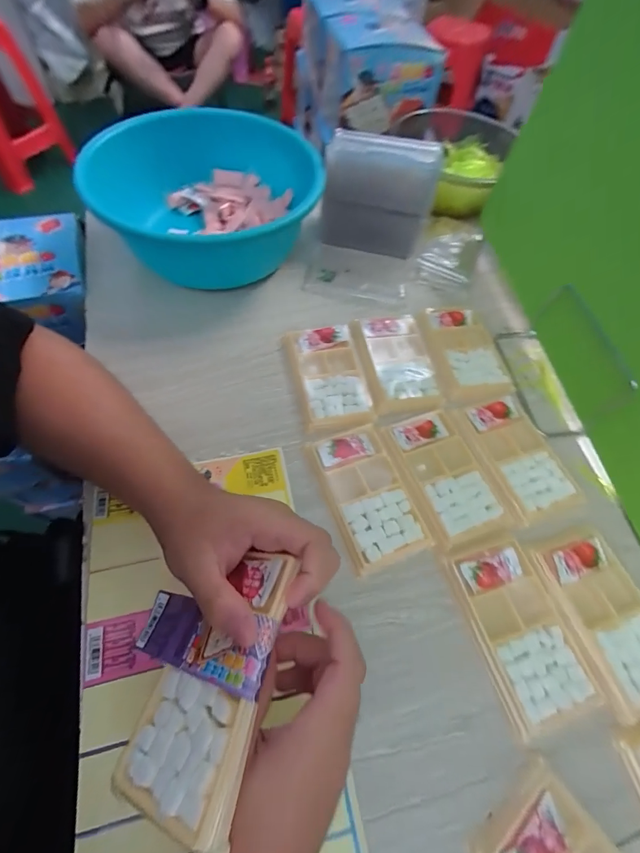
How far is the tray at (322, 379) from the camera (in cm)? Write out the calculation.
Edges: (311, 329), (339, 431)
Real span ≈ 12.1 cm
Span in pixels = √((339 - 311)² + (431 - 329)²) = 106 px
Focal length ≈ 390 px
Depth = focal length · real span / span in pixels = 390 · 12.1 / 106 = 44.5 cm
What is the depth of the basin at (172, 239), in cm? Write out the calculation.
Edges: (74, 185), (324, 185)
Real span ≈ 32.4 cm
Span in pixels = 324 - 74 = 250 px
Depth = focal length · real span / span in pixels = 390 · 32.4 / 250 = 50.5 cm
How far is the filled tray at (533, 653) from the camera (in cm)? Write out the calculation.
Edges: (476, 547), (565, 725)
Real span ≈ 16.2 cm
Span in pixels = √((565 - 476)² + (725 - 547)²) = 199 px
Depth = focal length · real span / span in pixels = 390 · 16.2 / 199 = 31.7 cm
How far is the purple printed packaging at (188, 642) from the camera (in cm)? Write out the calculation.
Edges: (144, 627), (267, 665)
Real span ≈ 7.7 cm
Span in pixels = √((267 - 144)² + (665 - 627)²) = 129 px
Depth = focal length · real span / span in pixels = 390 · 7.7 / 129 = 23.3 cm
